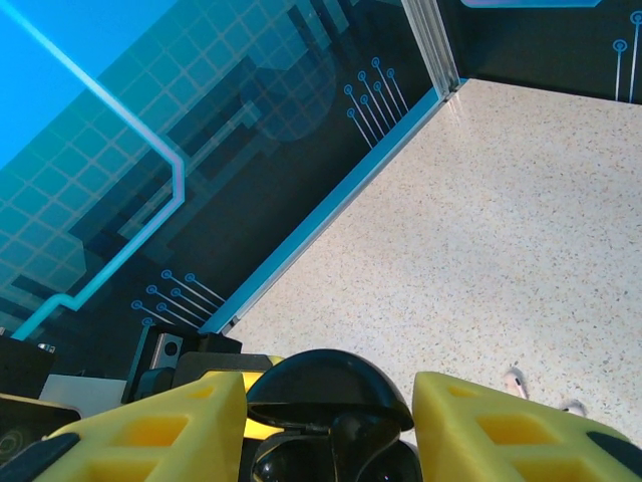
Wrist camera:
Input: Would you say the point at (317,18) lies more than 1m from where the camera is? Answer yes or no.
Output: no
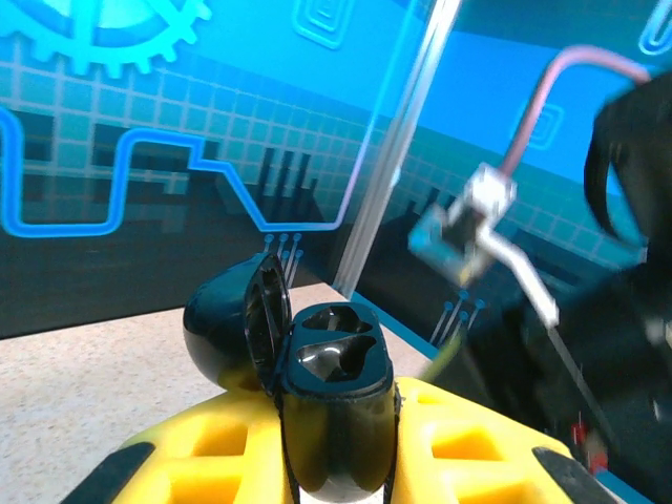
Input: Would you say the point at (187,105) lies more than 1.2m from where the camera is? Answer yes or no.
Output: no
